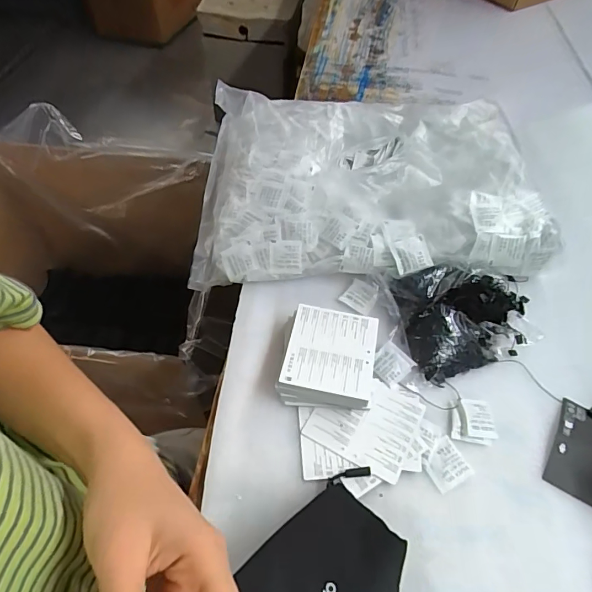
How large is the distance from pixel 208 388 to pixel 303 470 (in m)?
0.337

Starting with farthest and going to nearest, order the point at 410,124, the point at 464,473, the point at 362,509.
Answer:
1. the point at 410,124
2. the point at 464,473
3. the point at 362,509

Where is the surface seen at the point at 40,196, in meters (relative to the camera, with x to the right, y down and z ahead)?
(-0.613, -0.238, 1.022)

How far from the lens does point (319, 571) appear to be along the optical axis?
30.5 cm

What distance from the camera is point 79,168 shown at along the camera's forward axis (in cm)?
92.7

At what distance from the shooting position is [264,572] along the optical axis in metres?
0.289

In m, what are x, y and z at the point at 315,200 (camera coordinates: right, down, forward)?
(0.026, -0.122, 0.544)

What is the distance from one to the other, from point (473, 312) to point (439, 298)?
0.042 metres

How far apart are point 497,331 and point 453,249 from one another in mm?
111

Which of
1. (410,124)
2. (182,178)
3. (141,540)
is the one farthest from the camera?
(182,178)

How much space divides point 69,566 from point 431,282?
41.5 centimetres

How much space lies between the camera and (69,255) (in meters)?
1.128

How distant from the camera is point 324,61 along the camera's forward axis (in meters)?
0.980

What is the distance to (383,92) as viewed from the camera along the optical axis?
2.866 ft

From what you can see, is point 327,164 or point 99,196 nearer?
point 327,164

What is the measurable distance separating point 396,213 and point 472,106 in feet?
1.003

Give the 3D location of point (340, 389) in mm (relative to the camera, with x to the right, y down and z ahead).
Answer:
(43, 91, 418)

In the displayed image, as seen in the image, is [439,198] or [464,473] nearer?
[464,473]

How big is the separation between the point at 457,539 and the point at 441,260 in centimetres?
29.8

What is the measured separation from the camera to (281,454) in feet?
1.361

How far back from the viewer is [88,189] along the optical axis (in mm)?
970

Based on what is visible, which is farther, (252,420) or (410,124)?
(410,124)

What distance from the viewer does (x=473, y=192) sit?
21.72 inches
